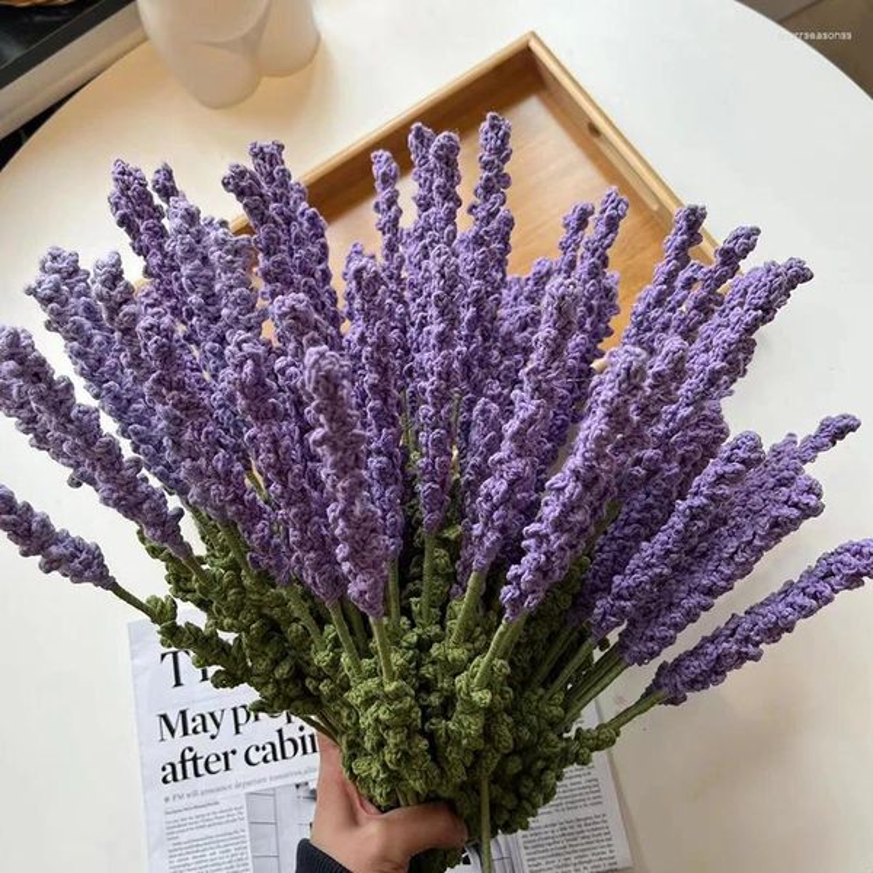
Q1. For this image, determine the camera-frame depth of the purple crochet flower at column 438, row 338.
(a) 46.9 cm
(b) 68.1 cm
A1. (b) 68.1 cm

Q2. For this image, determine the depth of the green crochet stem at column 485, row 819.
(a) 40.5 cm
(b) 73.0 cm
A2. (b) 73.0 cm

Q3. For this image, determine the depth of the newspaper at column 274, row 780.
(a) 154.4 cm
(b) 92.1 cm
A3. (b) 92.1 cm

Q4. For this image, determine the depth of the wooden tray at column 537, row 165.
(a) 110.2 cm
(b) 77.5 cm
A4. (a) 110.2 cm

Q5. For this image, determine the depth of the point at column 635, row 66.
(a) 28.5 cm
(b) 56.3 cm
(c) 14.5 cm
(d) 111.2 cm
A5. (d) 111.2 cm

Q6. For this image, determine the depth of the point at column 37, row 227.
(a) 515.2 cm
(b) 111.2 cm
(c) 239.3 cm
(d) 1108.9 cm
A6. (b) 111.2 cm

